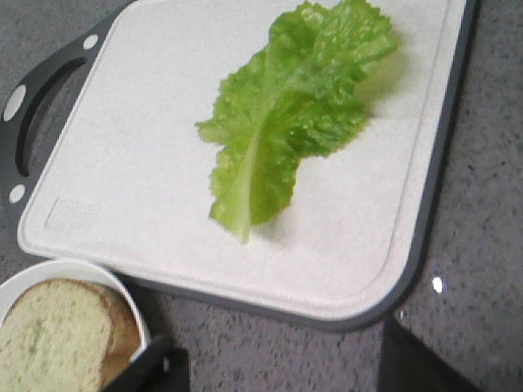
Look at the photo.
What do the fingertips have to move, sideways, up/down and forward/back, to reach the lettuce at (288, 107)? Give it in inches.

right by 0.2 inches, up by 1.4 inches, forward by 8.2 inches

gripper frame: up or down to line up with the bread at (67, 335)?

down

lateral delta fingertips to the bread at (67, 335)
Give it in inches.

left by 4.9 inches

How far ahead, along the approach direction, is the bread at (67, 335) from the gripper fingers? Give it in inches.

roughly 6.2 inches

